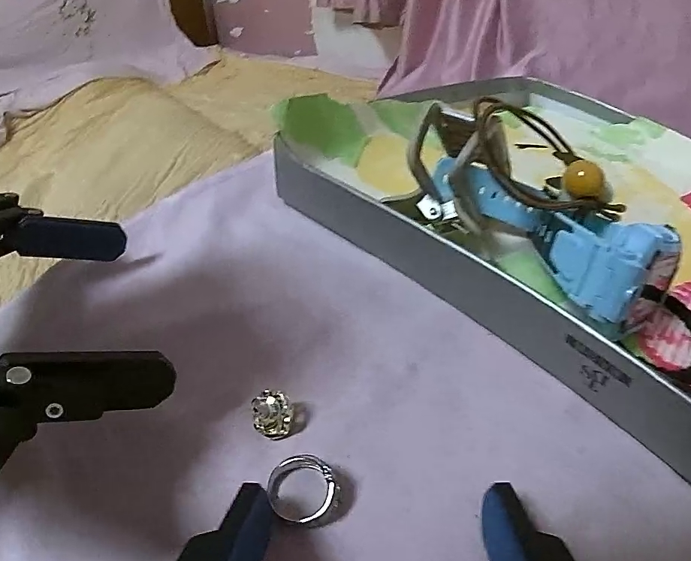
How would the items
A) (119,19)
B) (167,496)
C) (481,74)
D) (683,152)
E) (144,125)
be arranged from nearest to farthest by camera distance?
(167,496) < (683,152) < (481,74) < (144,125) < (119,19)

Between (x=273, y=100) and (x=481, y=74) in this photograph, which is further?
(x=273, y=100)

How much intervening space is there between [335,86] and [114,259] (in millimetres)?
1417

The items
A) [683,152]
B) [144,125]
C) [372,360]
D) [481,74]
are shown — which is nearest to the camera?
[372,360]

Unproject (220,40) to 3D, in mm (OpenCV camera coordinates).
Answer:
(-682, -1348, 2233)

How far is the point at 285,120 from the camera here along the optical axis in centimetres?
22.5

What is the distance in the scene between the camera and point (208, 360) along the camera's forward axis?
160 millimetres

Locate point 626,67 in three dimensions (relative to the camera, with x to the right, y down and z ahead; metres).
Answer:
(0.509, -0.435, 0.692)

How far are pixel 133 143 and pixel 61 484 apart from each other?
46.87 inches

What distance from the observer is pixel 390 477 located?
12.2 centimetres

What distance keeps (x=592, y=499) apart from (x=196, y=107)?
163.9cm

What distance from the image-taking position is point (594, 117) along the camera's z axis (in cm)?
31.1

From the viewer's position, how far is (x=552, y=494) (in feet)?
0.369

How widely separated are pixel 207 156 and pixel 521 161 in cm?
83.7

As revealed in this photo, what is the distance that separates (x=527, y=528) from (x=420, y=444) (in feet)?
0.161

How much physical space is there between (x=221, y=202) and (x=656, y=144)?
0.296 metres

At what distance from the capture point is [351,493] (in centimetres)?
11.9

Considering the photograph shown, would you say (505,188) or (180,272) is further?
(180,272)

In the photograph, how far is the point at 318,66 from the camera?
1.683m

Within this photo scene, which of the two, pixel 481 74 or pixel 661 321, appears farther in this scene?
pixel 481 74

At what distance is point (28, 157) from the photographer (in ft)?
4.074

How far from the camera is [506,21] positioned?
777 millimetres

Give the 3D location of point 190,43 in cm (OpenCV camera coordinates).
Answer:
(-78.2, -124.3, 204.6)
